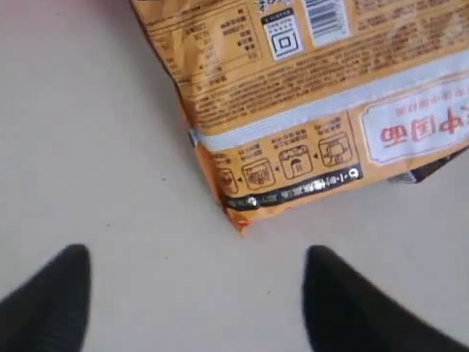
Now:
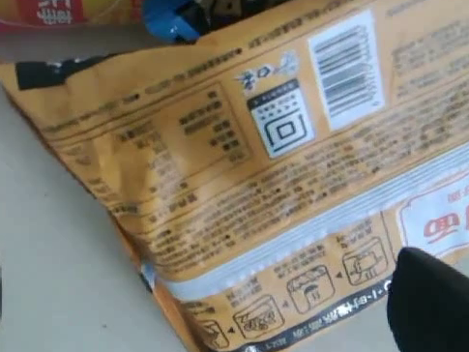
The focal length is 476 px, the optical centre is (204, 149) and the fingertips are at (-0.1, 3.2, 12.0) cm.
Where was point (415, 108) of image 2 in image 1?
[370, 39]
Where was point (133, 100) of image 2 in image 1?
[196, 9]
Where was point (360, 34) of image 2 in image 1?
out of view
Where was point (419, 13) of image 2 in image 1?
out of view
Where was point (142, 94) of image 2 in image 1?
[201, 6]
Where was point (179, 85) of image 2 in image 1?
[222, 3]
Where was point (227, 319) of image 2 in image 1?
[238, 170]
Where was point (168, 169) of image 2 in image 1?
[211, 56]
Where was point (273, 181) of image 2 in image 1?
[275, 77]
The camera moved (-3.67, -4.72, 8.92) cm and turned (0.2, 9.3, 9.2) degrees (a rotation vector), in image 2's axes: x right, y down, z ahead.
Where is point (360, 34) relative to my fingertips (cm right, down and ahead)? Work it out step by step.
Same point in image 1: out of view, so can't triangulate
Depth ≈ 12.5 cm
Right of the camera = (x - centre x) × depth / focal length = (360 - 204) × 12.5 / 476 = 4.1 cm
Down from the camera = (y - centre y) × depth / focal length = (34 - 149) × 12.5 / 476 = -3.0 cm
From the fingertips = (right, down, depth) - fingertips = (4.1, -3.0, 12.5) - (-0.1, 3.2, 12.0) = (4.2, -6.2, 0.5) cm
Would the fingertips close on that exact spot? no
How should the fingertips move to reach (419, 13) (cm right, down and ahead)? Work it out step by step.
Same point in image 1: out of view, so can't triangulate
Depth ≈ 12.7 cm
Right of the camera = (x - centre x) × depth / focal length = (419 - 204) × 12.7 / 476 = 5.7 cm
Down from the camera = (y - centre y) × depth / focal length = (13 - 149) × 12.7 / 476 = -3.6 cm
From the fingertips = (right, down, depth) - fingertips = (5.7, -3.6, 12.7) - (-0.1, 3.2, 12.0) = (5.8, -6.8, 0.7) cm
Would the fingertips close on that exact spot? no
